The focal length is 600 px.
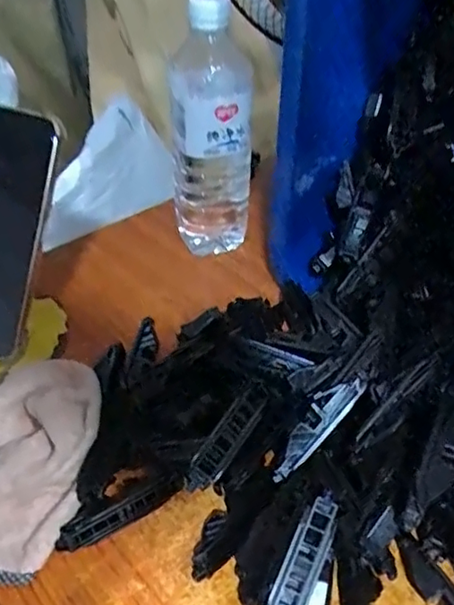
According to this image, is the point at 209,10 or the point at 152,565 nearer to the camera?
the point at 152,565

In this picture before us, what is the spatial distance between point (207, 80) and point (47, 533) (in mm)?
349

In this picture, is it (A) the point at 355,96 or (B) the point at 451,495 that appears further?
(A) the point at 355,96

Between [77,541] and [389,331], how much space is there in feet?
0.775

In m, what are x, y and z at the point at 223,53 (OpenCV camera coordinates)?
(-0.003, -0.198, 0.485)

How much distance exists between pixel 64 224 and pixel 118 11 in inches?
19.02

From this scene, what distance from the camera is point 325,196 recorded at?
49.4 centimetres

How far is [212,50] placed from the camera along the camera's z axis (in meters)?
0.469

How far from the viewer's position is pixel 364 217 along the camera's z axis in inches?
18.55

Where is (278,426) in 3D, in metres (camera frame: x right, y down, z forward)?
(0.033, 0.079, 0.377)

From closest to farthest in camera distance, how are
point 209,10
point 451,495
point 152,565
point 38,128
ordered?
point 451,495
point 152,565
point 38,128
point 209,10

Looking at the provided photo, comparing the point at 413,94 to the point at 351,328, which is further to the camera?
the point at 413,94

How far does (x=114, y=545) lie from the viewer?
0.343 m

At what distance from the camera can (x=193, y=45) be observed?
493mm

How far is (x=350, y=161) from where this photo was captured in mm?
493

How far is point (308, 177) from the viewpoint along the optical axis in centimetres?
47.5

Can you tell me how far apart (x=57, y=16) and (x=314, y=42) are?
43.02 inches

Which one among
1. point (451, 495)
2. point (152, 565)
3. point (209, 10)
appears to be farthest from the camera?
point (209, 10)

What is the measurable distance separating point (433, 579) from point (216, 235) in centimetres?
35.2

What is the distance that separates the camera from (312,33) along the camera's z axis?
397mm

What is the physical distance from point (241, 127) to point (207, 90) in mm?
41

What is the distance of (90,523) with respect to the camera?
1.108ft

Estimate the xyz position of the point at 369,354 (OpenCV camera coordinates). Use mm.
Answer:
(94, 35, 393)
